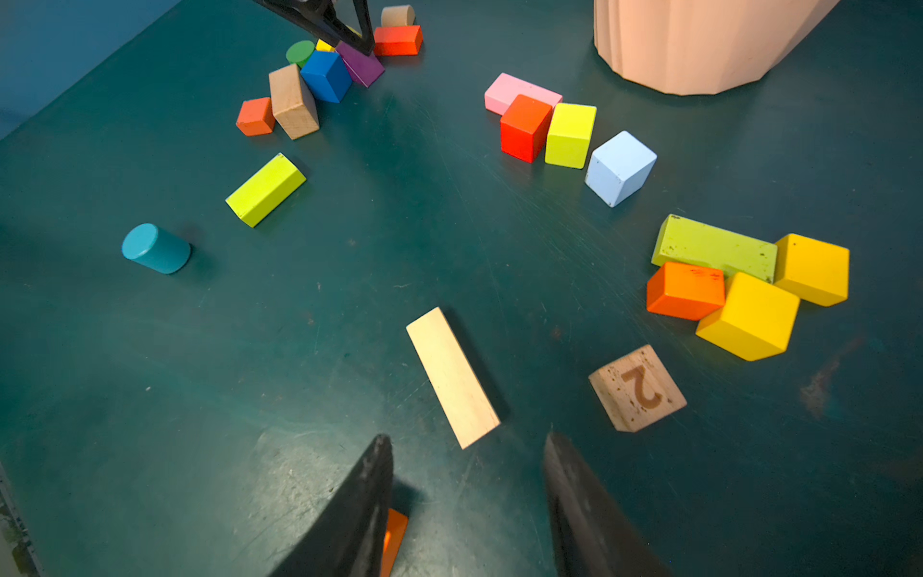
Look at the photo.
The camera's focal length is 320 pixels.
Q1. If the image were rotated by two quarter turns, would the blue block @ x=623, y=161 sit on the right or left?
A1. Left.

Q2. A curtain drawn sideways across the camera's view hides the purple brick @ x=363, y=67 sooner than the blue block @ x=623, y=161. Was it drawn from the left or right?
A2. Left.

